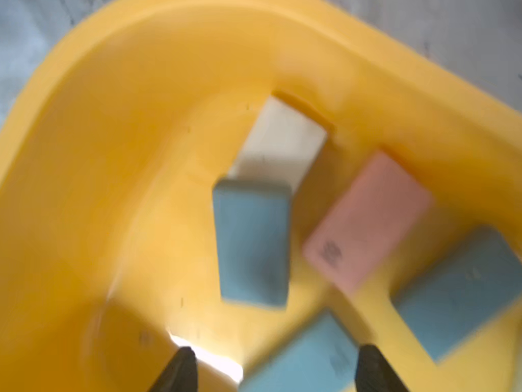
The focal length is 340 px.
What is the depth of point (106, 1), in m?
0.135
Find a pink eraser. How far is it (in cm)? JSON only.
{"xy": [369, 225], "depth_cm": 11.8}
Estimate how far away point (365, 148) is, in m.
0.125
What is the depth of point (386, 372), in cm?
8.1
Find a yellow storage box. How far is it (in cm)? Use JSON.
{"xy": [34, 182], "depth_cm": 7.9}
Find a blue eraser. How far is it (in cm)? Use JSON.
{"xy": [299, 382], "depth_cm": 12.2}
